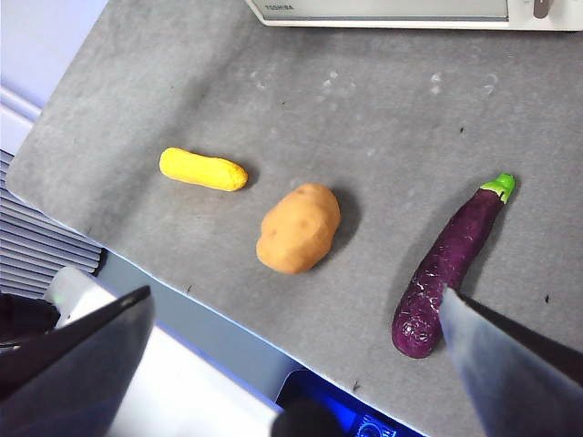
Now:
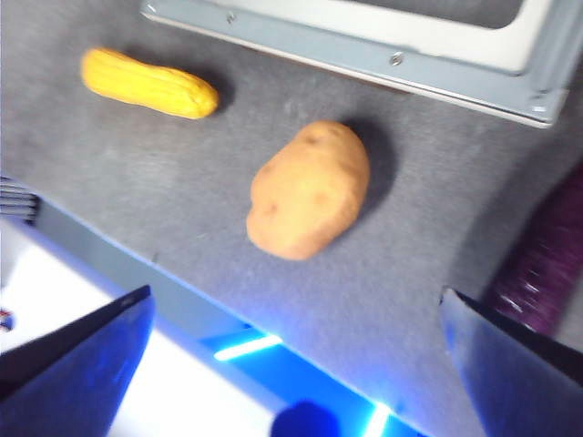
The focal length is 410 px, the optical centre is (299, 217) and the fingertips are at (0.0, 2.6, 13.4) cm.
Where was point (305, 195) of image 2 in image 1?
[294, 222]
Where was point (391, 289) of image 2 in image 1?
[353, 299]
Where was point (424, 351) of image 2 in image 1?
[374, 342]
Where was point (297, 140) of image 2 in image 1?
[293, 193]
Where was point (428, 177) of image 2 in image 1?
[380, 223]
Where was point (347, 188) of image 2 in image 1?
[321, 220]
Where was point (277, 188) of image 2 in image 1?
[277, 219]
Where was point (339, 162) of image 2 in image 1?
[317, 203]
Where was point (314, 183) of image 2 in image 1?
[300, 215]
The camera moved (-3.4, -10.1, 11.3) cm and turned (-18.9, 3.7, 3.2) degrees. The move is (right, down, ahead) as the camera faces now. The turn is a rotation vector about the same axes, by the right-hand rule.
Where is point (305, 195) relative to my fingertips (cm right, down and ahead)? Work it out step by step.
Same point in image 1: (294, 222)
Lens distortion: small
Corrected for the turn = (294, 222) rotated by (18.9, -3.7, -3.2) degrees = (263, 83)
Parallax in y = 83 − 195 = -112 px
Pixels from centre = 83 − 217 = -134 px
Depth = (focal length × move down − pixels from centre × move ahead) ÷ parallax = (410 × (-10.1) − (-134) × 11.3) ÷ (-112) = (-4141 − (-1514.2)) ÷ (-112) = -2626.8 ÷ (-112) = 23.5 cm
Right of the camera = (x − centre x) × depth ÷ focal length = (305 − 299) × 23.5 ÷ 410 = 0.3 cm
Down from the camera = (y − centre y) × depth ÷ focal length = (195 − 217) × 23.5 ÷ 410 = -1.3 cm
From the fingertips = (right, down, depth) − fingertips = (0.3, -1.3, 23.5) − (0.0, 2.6, 13.4) = (0.3, -3.9, 10.1) cm
Is that point where the fingertips would close? no
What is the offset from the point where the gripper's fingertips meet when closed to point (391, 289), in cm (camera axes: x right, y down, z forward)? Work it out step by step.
Same point in image 1: (353, 299)
Lens distortion: small
Corrected for the turn = (353, 299) rotated by (18.9, -3.7, -3.2) degrees = (326, 160)
Parallax in y = 160 − 289 = -129 px
Pixels from centre = 160 − 217 = -57 px
Depth = (focal length × move down − pixels from centre × move ahead) ÷ parallax = (410 × (-10.1) − (-57) × 11.3) ÷ (-129) = (-4141 − (-644.1)) ÷ (-129) = -3496.9 ÷ (-129) = 27.1 cm
Right of the camera = (x − centre x) × depth ÷ focal length = (391 − 299) × 27.1 ÷ 410 = 6.1 cm
Down from the camera = (y − centre y) × depth ÷ focal length = (289 − 217) × 27.1 ÷ 410 = 4.8 cm
From the fingertips = (right, down, depth) − fingertips = (6.1, 4.8, 27.1) − (0.0, 2.6, 13.4) = (6.1, 2.2, 13.7) cm
Is that point where the fingertips would close? no
